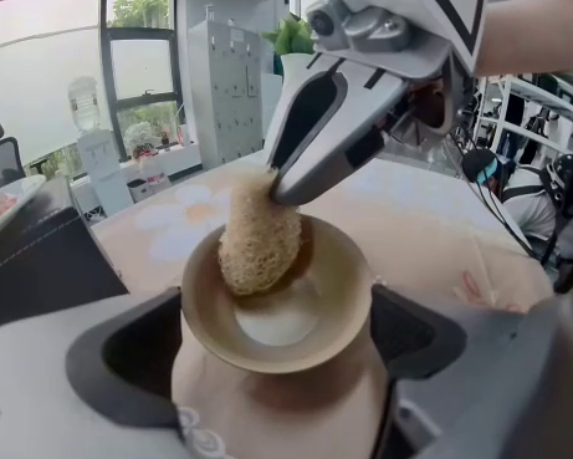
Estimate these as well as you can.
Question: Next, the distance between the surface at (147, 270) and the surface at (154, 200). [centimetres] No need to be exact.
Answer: About 15 cm

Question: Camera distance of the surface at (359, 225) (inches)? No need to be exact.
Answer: About 9 in

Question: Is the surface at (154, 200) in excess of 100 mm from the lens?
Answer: Yes

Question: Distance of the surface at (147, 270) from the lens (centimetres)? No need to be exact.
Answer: About 16 cm

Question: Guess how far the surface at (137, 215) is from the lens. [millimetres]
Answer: About 225 mm

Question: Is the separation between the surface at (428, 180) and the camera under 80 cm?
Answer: Yes

